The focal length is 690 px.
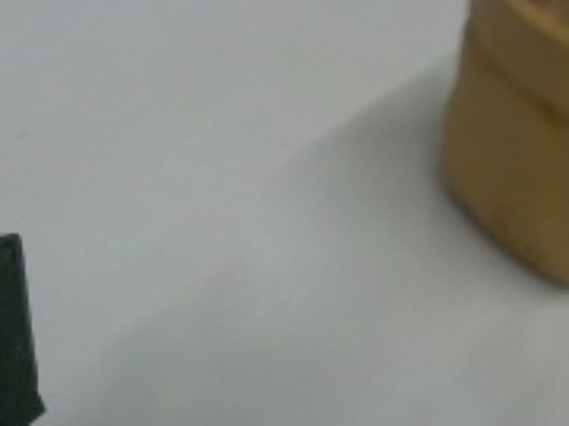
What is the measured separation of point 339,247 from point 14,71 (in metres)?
0.15

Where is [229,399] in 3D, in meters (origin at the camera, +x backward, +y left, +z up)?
(-0.182, 0.015, -0.050)

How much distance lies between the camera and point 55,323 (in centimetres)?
19.8

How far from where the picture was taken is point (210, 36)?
11.17 inches

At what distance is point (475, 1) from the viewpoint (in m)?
0.18

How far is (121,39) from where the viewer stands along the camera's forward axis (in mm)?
283

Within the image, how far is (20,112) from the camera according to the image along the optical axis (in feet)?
0.84

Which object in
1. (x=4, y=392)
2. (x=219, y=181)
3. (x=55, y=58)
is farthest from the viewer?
(x=55, y=58)

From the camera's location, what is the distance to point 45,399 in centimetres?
18.3

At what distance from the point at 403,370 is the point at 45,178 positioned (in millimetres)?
135

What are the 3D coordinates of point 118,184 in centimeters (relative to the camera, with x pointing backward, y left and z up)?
(-23.3, 5.6, 0.9)

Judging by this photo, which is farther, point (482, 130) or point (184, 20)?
point (184, 20)

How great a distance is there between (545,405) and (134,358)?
11.2cm

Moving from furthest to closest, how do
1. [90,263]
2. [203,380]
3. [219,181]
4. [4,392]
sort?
[219,181]
[90,263]
[203,380]
[4,392]

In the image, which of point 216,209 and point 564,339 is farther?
point 216,209

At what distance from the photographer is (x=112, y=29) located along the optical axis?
11.32 inches

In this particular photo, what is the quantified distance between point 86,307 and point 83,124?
80mm

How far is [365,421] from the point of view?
17.8cm

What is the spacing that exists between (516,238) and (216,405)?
0.10 meters

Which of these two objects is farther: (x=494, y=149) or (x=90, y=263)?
(x=90, y=263)

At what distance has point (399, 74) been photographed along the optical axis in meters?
0.27

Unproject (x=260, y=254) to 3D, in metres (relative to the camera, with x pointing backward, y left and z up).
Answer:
(-0.213, 0.007, -0.013)

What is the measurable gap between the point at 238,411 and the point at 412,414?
46mm
